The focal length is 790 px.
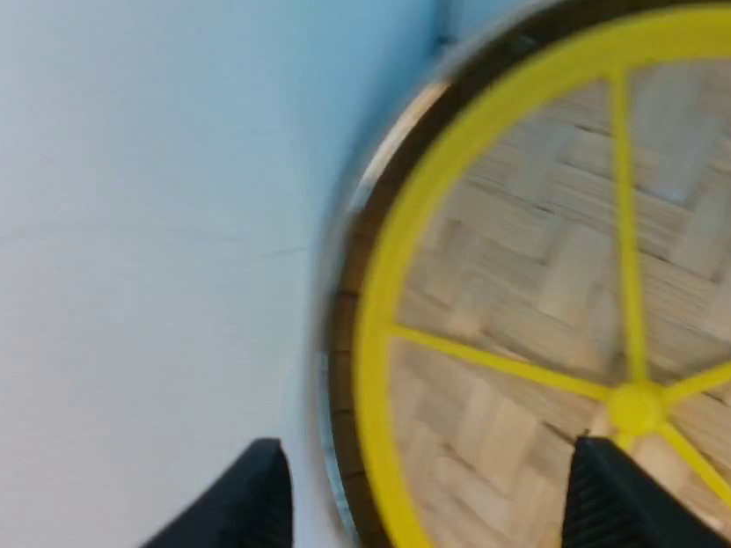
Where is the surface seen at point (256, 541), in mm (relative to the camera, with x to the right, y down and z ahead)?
(-13, 32, 96)

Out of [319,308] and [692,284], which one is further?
[319,308]

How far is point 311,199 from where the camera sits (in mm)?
288

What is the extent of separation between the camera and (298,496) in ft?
1.003

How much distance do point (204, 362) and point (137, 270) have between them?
43 millimetres

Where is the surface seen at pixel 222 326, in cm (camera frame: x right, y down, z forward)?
(-4.8, 1.8, 27.0)

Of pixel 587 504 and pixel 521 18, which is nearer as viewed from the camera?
pixel 587 504

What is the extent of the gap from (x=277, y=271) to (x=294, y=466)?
0.078 meters

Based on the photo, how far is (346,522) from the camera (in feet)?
0.940

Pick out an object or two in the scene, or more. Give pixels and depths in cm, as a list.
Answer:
- lid (722, 260): 24.3 cm

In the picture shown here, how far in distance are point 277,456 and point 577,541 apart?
43mm

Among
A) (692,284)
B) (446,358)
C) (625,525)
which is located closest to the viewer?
(625,525)

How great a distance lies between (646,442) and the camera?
250 mm

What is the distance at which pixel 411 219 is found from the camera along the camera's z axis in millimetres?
298

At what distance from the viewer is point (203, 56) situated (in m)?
0.238

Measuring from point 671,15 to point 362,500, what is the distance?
0.197 m

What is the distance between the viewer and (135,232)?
9.41 inches

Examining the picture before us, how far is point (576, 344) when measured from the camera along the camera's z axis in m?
0.262
